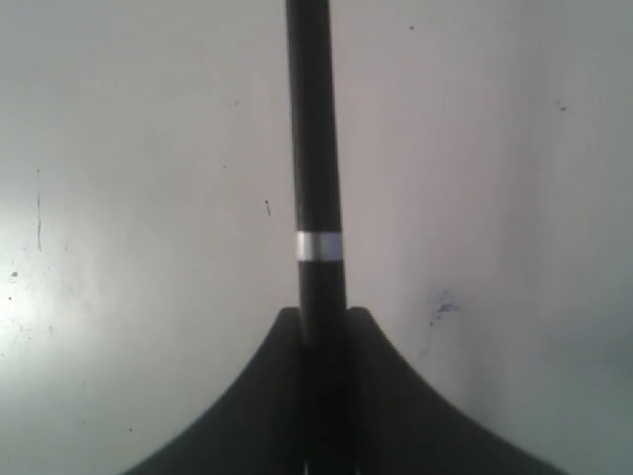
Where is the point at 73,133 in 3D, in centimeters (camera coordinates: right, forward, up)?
(-11.6, 23.7, 4.0)

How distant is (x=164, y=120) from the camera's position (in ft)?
0.664

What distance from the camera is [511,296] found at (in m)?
0.126

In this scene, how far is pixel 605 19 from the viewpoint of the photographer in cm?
11.9

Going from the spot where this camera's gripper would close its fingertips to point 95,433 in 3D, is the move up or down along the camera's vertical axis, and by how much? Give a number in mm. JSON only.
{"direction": "down", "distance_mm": 61}

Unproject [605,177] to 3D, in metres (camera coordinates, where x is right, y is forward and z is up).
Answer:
(0.069, 0.117, 0.009)

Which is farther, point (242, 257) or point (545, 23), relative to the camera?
point (242, 257)

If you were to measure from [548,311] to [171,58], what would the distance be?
16.8 centimetres

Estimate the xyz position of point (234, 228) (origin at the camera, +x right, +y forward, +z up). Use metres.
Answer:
(-0.029, 0.178, -0.004)

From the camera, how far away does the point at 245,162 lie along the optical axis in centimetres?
17.8

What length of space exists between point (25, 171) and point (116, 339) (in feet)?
0.370

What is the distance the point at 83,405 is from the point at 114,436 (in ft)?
0.080

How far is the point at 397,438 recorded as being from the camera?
2.70 inches

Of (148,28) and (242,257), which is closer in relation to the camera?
(242,257)

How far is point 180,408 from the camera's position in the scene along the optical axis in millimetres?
187

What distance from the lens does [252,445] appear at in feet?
0.221

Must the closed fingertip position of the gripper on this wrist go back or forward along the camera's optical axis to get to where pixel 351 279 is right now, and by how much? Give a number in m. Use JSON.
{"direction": "forward", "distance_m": 0.031}

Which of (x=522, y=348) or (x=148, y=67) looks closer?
(x=522, y=348)

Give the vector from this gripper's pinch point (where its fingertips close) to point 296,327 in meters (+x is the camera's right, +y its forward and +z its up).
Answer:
(-0.006, -0.009, 0.009)

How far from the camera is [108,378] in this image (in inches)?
8.36

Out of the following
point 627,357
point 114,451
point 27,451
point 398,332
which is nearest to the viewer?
point 627,357

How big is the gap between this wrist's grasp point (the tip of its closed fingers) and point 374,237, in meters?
0.042

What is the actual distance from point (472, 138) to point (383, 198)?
3.1 cm

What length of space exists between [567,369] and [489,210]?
0.043 m

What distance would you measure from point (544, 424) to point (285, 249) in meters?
0.089

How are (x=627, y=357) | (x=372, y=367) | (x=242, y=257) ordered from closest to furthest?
(x=372, y=367)
(x=627, y=357)
(x=242, y=257)

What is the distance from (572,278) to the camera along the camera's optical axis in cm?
11.9
